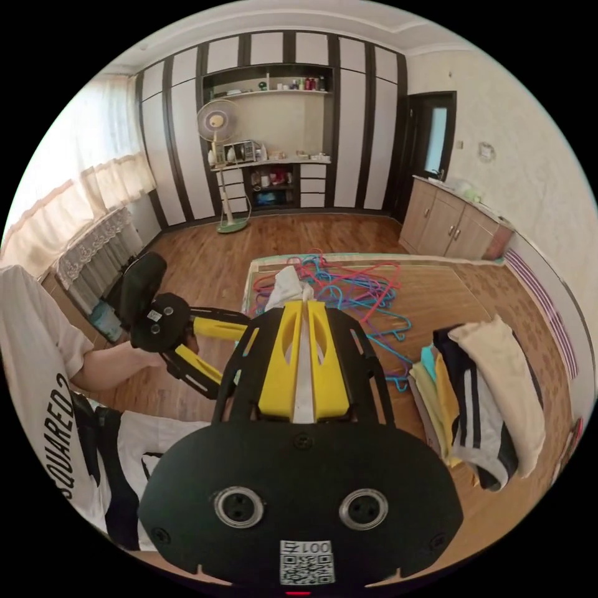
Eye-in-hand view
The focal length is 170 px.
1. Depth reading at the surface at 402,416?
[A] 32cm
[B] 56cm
A
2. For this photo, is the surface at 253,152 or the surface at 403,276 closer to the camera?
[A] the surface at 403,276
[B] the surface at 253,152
A
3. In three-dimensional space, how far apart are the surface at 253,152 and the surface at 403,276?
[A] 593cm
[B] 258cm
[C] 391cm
B
